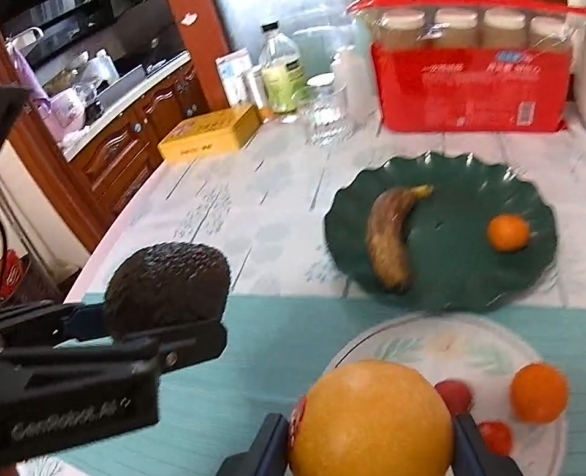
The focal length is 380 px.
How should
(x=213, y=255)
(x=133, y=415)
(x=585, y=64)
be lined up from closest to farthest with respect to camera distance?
(x=133, y=415) → (x=213, y=255) → (x=585, y=64)

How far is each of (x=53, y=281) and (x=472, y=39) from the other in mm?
1659

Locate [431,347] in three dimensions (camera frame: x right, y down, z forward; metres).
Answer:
(0.114, 0.089, 0.285)

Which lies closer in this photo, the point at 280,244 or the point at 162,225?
the point at 280,244

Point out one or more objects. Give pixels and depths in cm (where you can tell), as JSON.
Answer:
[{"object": "large yellow-orange citrus fruit", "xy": [370, 442], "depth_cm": 8.9}, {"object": "green scalloped plate", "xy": [441, 282], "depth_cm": 32.1}, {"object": "avocado", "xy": [168, 287], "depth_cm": 16.3}, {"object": "clear glass plate", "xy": [554, 453]}, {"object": "browned banana", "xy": [391, 236], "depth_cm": 34.1}]

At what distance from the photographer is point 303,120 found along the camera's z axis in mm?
571

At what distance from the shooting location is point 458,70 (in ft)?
1.454

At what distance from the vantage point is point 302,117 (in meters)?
0.569

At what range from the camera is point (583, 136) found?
453 mm

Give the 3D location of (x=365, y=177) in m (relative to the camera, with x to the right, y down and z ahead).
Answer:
(0.085, -0.074, 0.445)

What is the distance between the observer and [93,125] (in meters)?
1.345

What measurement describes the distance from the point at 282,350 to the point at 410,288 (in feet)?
0.423

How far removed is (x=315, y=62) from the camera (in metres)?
0.685

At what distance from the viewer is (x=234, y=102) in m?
0.759

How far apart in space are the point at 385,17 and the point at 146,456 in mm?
572

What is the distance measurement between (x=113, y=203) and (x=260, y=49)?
1038mm

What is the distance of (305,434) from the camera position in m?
0.100

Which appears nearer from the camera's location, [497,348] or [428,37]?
[497,348]
